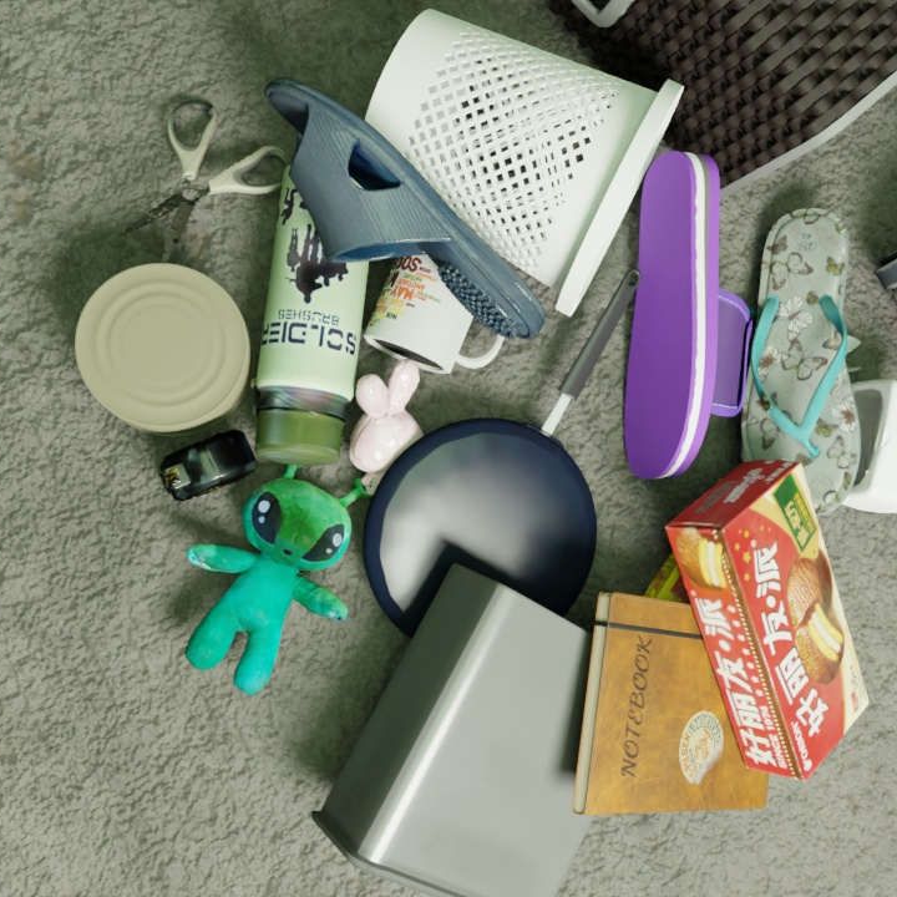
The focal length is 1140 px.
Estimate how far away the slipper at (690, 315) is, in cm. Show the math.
Opposite edges: (700, 154), (675, 475)
Actual size parallel to the image plane ≈ 26.7 cm
Apparent size = sqrt((700 - 675)^2 + (475 - 154)^2) = 322 px
Distance = focal length * actual size / apparent size = 1140 * 26.7 / 322 = 94.5 cm
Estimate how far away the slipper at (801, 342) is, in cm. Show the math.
Opposite edges: (817, 207), (817, 512)
Actual size parallel to the image plane ≈ 25.5 cm
Apparent size = 512 - 207 = 305 px
Distance = focal length * actual size / apparent size = 1140 * 25.5 / 305 = 95.3 cm
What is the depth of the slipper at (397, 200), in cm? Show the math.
Opposite edges: (269, 82), (526, 338)
Actual size parallel to the image plane ≈ 26.4 cm
Apparent size = sqrt((526 - 269)^2 + (338 - 82)^2) = 363 px
Distance = focal length * actual size / apparent size = 1140 * 26.4 / 363 = 82.9 cm
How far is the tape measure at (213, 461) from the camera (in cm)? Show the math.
Opposite edges: (162, 484), (251, 447)
Actual size parallel to the image plane ≈ 7.5 cm
Apparent size = sqrt((251 - 162)^2 + (484 - 447)^2) = 96 px
Distance = focal length * actual size / apparent size = 1140 * 7.5 / 96 = 89.1 cm
